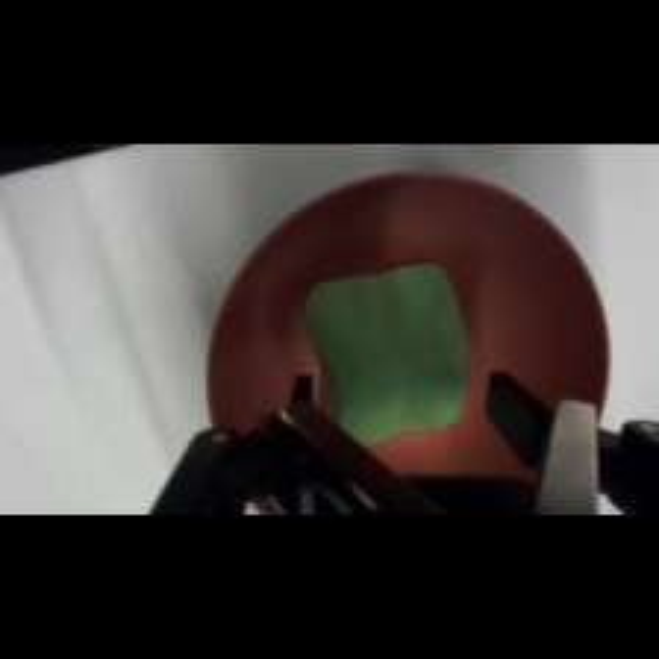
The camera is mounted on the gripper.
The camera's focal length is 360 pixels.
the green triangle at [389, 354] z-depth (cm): 18
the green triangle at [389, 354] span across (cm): 8
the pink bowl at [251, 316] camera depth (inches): 6
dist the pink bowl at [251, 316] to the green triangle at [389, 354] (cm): 7
